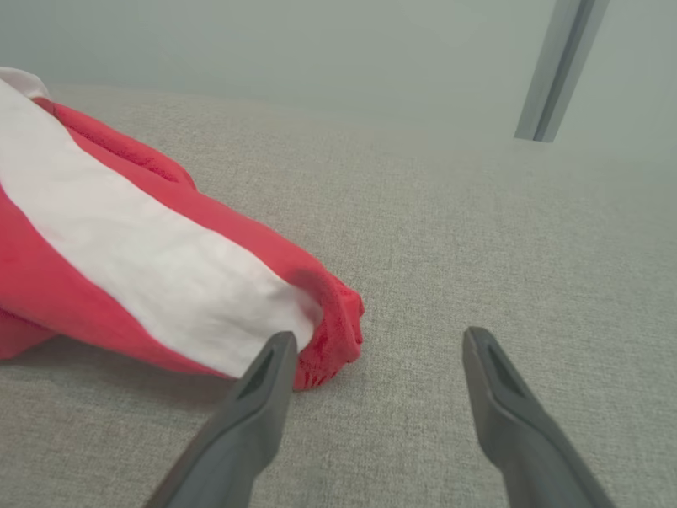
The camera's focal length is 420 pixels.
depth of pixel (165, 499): 62 mm
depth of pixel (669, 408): 168 mm
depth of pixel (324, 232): 240 mm
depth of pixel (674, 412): 166 mm
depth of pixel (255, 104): 387 mm
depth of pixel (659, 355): 188 mm
